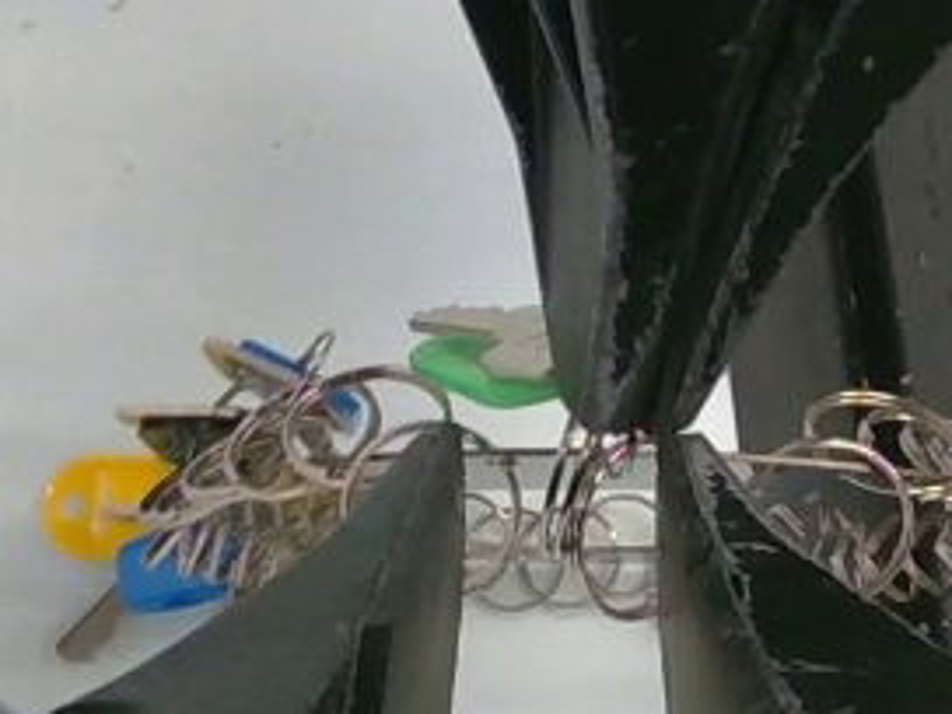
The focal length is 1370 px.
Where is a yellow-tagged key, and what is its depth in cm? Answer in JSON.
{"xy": [96, 491], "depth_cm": 29.2}
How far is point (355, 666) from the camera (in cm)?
8.4
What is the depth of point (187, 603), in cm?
28.7
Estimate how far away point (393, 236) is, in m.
0.317
